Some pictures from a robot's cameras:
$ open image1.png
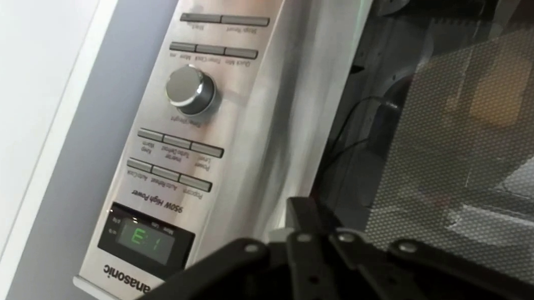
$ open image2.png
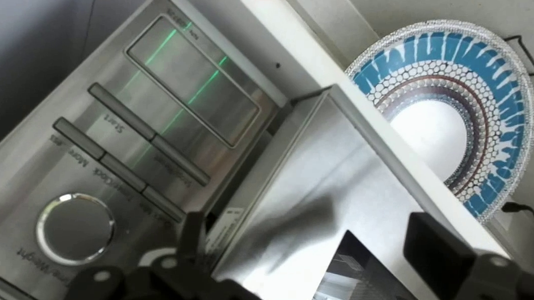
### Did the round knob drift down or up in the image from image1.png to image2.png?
down

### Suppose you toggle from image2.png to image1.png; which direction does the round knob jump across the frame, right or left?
right

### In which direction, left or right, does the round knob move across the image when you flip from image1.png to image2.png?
left

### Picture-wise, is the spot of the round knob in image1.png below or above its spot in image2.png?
above

